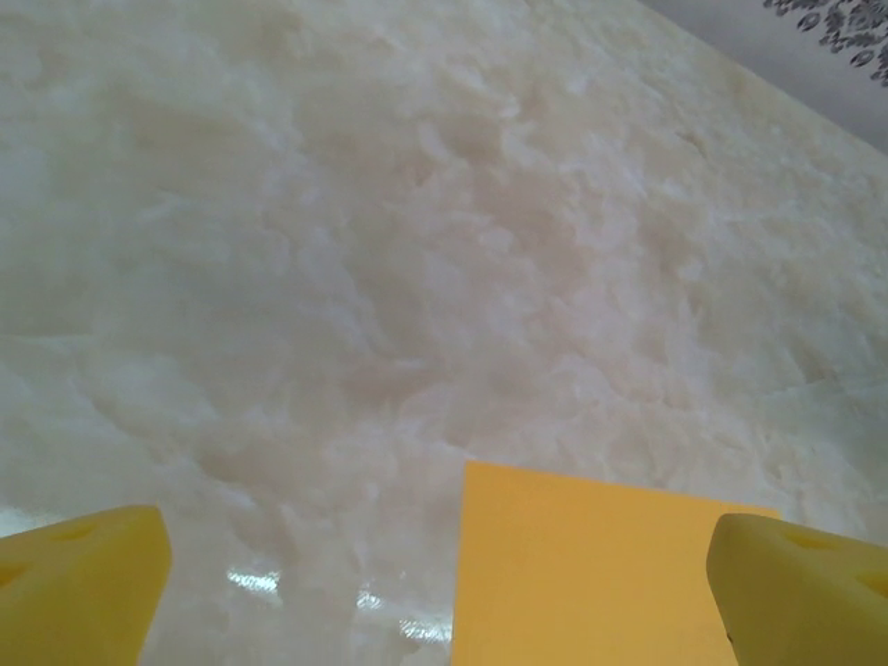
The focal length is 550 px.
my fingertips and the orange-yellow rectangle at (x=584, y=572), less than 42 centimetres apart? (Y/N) Y
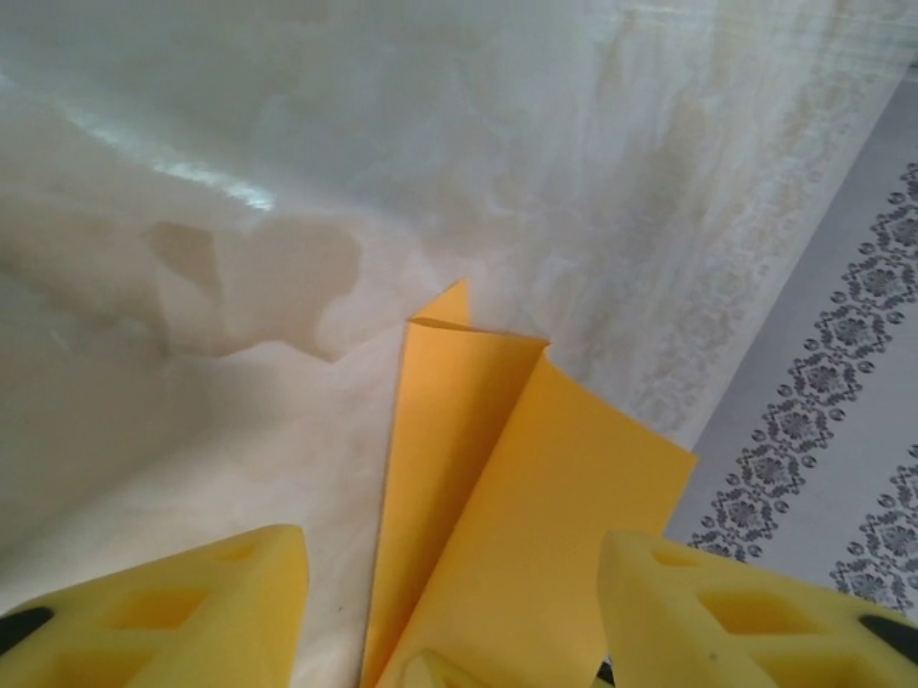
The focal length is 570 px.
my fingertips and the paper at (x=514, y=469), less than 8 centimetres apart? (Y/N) Y
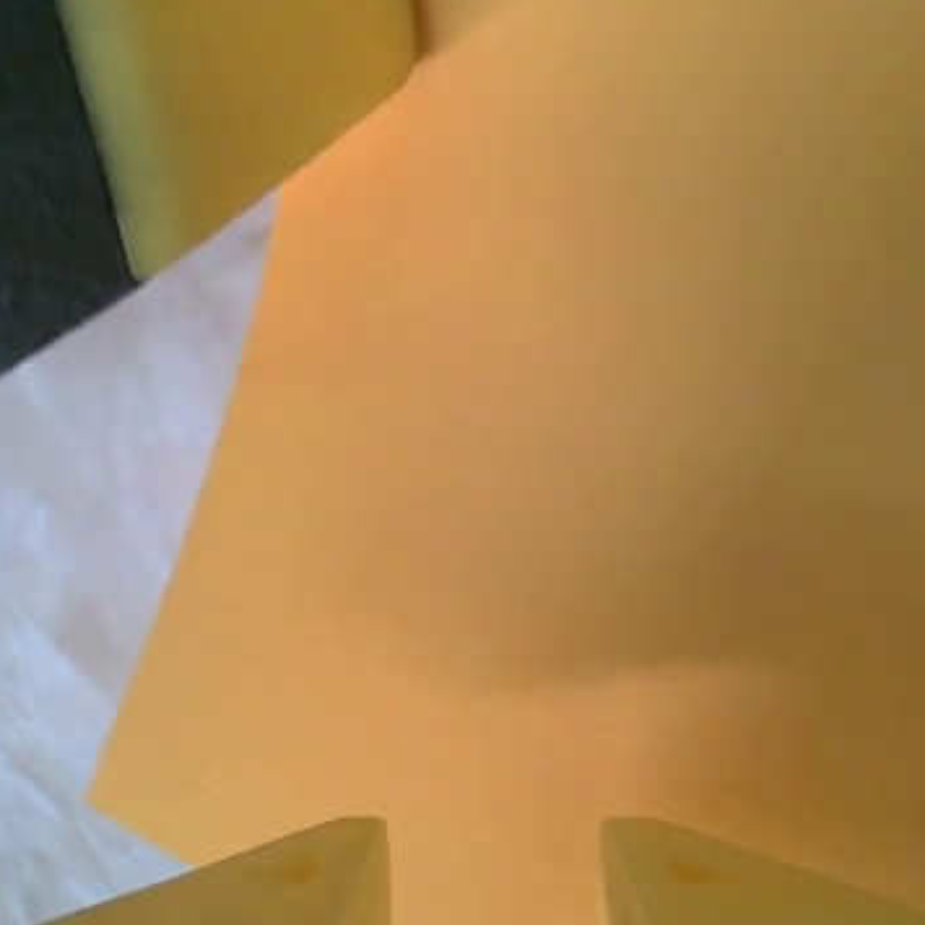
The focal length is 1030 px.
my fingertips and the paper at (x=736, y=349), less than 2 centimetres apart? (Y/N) N
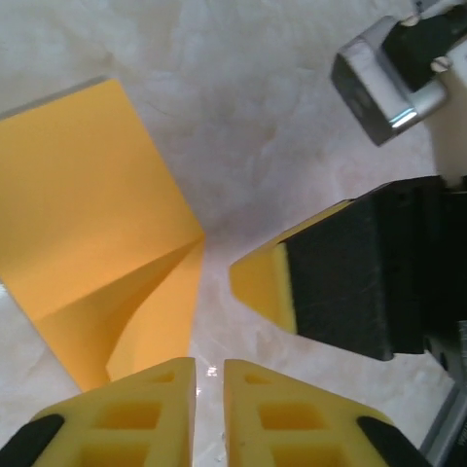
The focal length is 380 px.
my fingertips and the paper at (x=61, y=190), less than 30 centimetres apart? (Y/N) Y
